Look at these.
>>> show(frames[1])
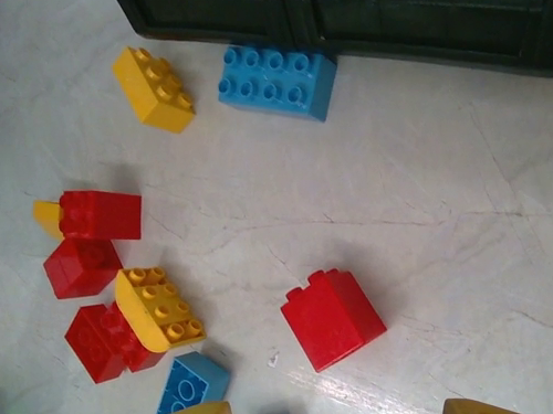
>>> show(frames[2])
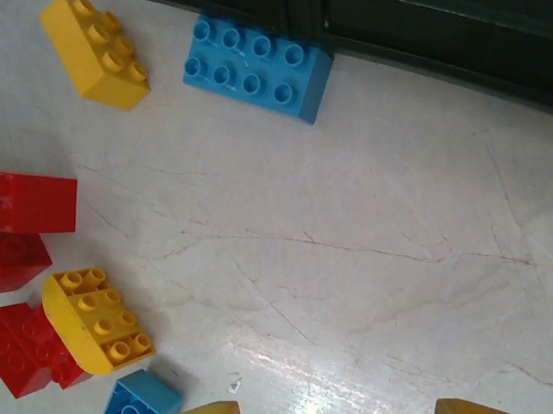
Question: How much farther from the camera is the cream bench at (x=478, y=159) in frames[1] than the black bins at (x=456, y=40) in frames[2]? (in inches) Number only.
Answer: 2.4

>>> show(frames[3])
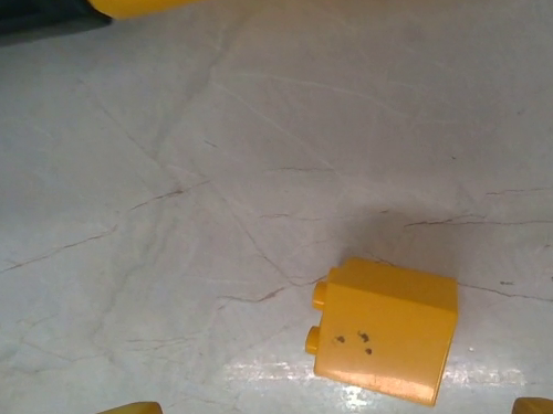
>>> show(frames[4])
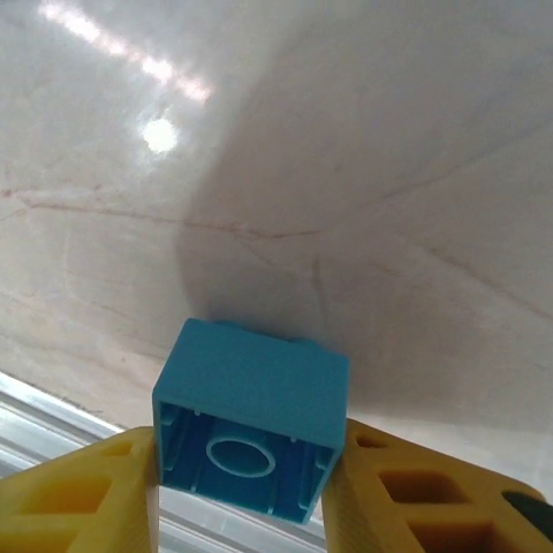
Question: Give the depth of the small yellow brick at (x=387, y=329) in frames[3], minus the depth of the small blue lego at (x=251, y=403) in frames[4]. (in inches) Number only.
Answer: 2.0

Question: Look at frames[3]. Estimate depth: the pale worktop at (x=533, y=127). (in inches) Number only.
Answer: 5.2

